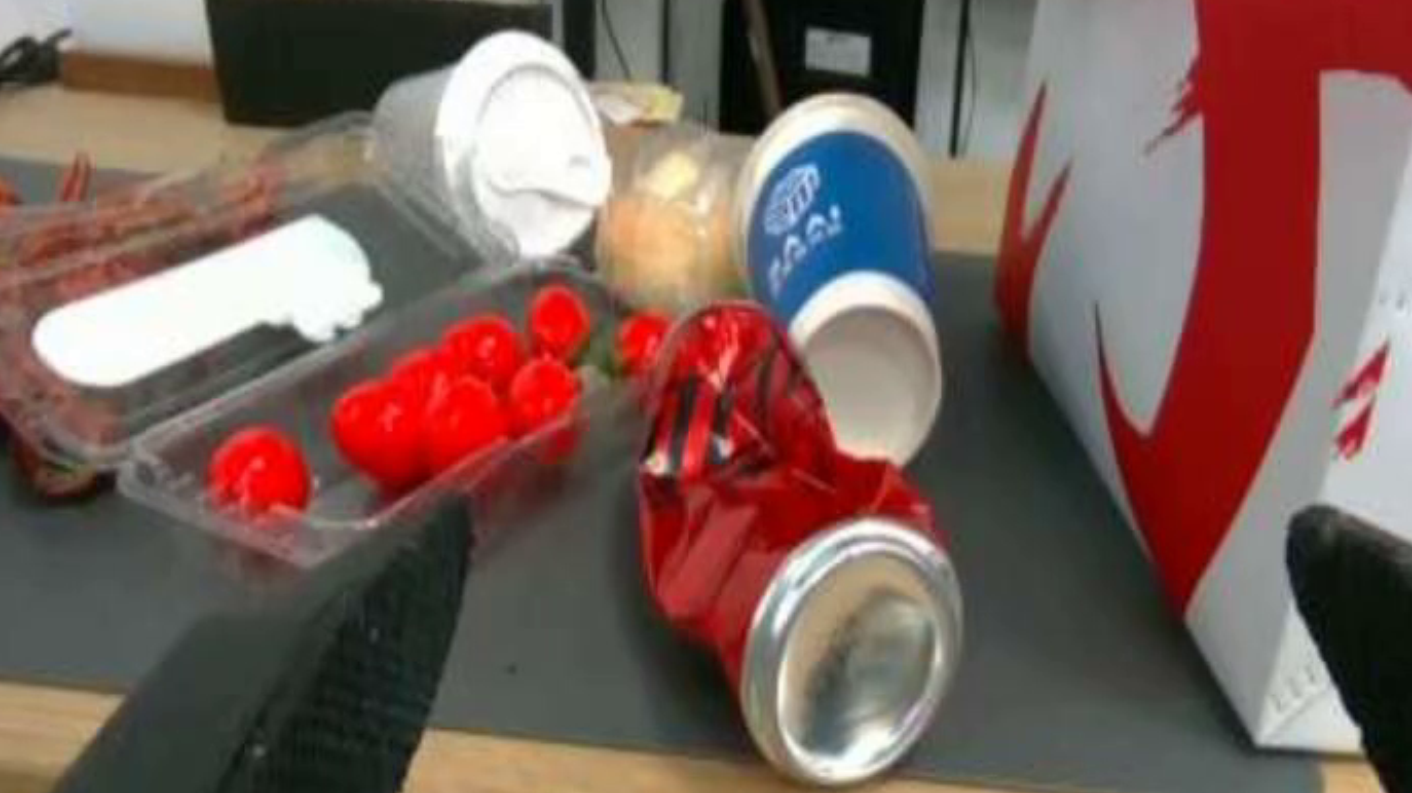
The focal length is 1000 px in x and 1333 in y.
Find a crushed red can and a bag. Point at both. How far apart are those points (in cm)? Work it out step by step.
Crushed red can: at (798, 559), depth ≈ 22.5 cm
Bag: at (1394, 190), depth ≈ 21.7 cm
Offset across the image ≈ 14.5 cm
Depth offset = 22.5 - 21.7 = 0.8 cm
Total distance = √(offset across the image² + depth offset²) = √(14.5² + 0.8²) = 14.5 cm
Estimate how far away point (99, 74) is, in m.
0.80
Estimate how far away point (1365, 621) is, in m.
0.10
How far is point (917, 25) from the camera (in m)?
2.69
